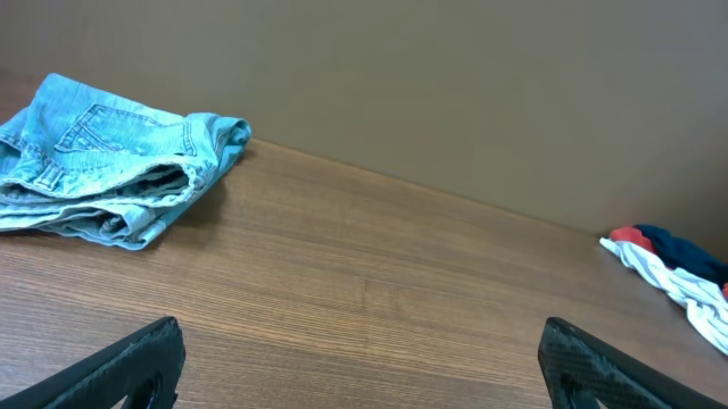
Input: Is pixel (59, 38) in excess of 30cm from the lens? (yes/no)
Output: Yes.
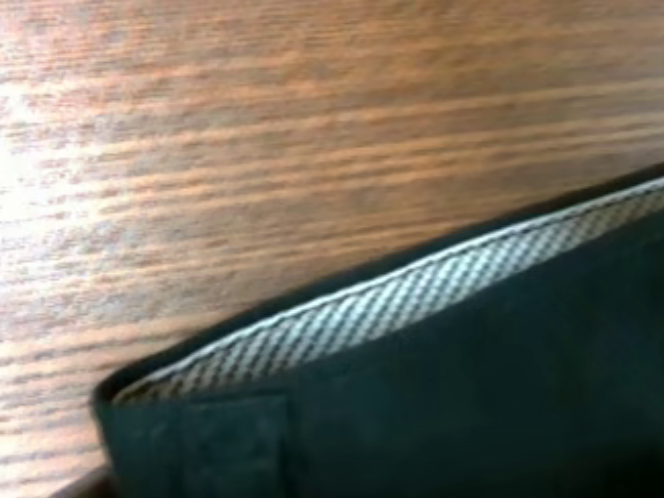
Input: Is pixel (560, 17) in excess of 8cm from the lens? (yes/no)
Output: Yes.
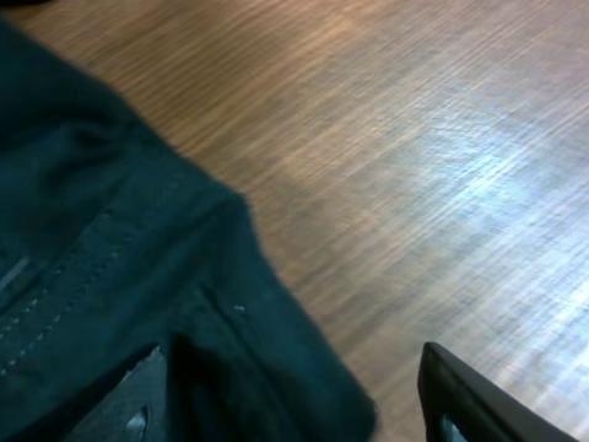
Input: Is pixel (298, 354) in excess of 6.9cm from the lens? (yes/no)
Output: Yes.
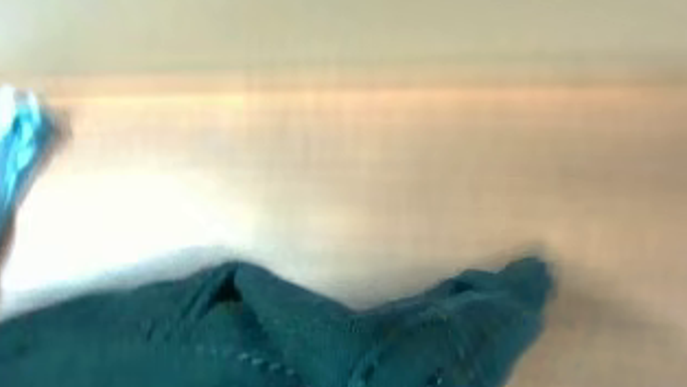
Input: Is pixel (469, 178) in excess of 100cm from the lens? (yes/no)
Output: No.
